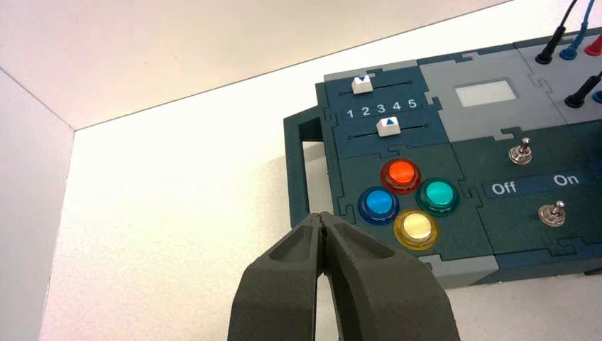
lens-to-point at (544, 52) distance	0.289 m
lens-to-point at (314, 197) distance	0.328 m
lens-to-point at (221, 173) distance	0.366 m
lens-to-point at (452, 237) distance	0.228 m
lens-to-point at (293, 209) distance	0.260 m
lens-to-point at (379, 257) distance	0.091 m
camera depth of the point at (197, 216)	0.341 m
